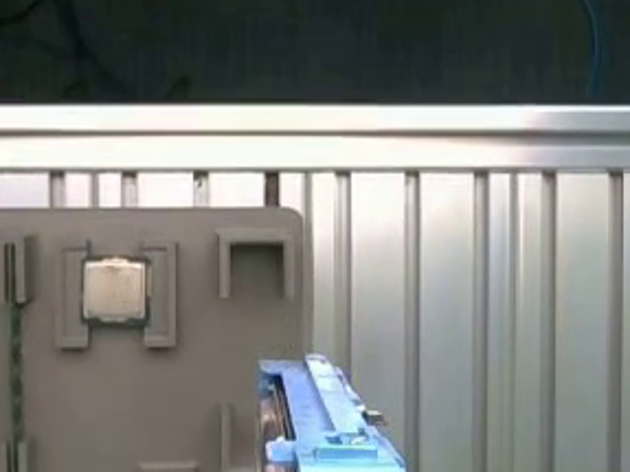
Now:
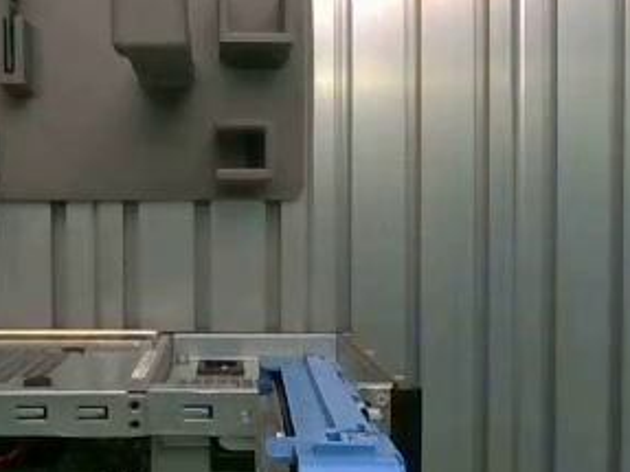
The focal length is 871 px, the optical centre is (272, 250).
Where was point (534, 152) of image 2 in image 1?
out of view
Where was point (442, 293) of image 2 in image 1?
out of view
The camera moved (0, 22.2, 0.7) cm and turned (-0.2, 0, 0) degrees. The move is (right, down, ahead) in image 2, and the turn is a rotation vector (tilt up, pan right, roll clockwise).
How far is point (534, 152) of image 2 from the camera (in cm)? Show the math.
Match in image 1: out of view, so can't triangulate
Depth ≈ 49.7 cm
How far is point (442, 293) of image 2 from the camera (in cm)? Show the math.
Match in image 1: out of view, so can't triangulate
Depth ≈ 49.6 cm
